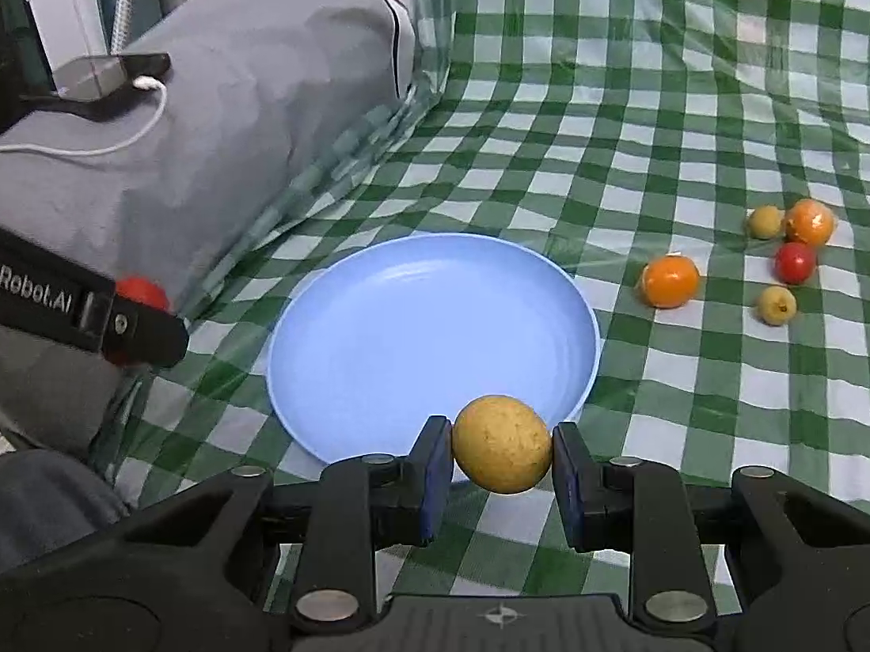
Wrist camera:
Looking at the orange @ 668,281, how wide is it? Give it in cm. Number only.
4.2
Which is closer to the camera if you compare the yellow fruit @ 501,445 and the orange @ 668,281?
yellow fruit
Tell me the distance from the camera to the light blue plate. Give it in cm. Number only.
37.6
